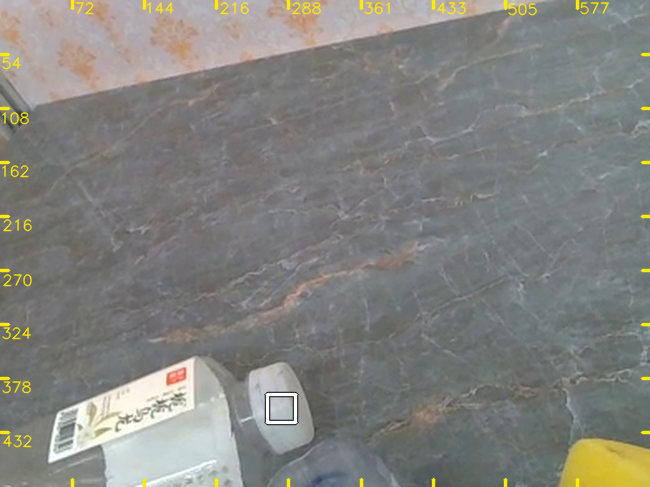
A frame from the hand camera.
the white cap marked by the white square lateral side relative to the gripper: right
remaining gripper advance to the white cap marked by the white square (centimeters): 15.7
